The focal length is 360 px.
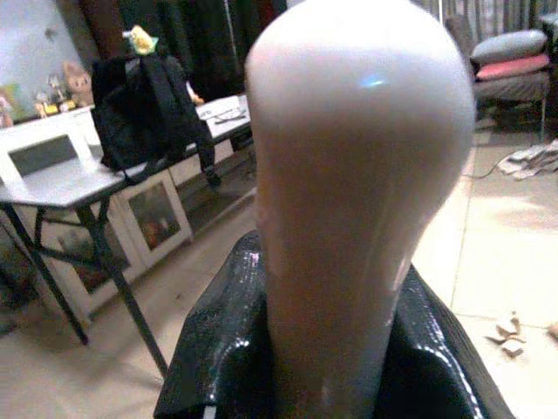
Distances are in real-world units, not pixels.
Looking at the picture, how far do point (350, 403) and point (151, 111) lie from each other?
3.024ft

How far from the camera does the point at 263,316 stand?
6.1 cm

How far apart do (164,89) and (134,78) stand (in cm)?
7.1

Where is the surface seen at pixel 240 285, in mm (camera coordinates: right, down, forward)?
(-7, 13, 63)

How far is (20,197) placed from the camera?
92.0cm

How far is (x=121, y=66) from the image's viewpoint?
846 mm

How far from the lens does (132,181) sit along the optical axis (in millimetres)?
873

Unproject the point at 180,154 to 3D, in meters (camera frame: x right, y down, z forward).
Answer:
(-0.269, -0.145, 0.948)

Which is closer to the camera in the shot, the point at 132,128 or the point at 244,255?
the point at 244,255

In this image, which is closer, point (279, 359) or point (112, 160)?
point (279, 359)

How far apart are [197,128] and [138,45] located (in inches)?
9.19

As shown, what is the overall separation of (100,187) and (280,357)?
871mm

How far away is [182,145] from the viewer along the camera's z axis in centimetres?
92.4

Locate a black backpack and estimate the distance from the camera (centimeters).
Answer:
(144,105), 87.1 centimeters

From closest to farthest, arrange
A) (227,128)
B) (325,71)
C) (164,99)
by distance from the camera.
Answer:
(325,71)
(164,99)
(227,128)

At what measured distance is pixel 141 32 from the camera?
84.8 cm

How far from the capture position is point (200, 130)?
93.4 cm

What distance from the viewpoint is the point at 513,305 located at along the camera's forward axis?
1036 mm

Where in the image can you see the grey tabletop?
[52,179]
